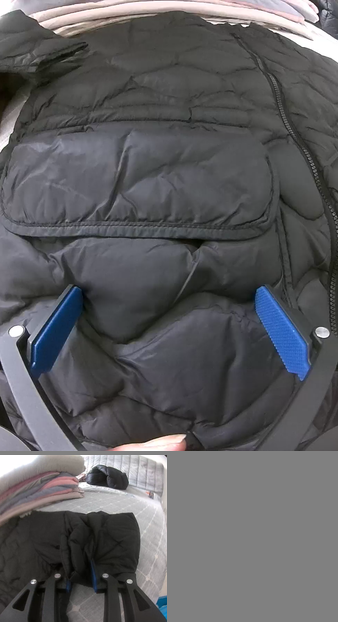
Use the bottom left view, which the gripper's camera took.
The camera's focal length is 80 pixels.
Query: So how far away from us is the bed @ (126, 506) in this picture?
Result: 0.37 m
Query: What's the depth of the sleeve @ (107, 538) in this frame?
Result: 0.15 m
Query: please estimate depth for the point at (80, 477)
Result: 1.10 m
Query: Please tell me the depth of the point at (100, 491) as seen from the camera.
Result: 0.58 m
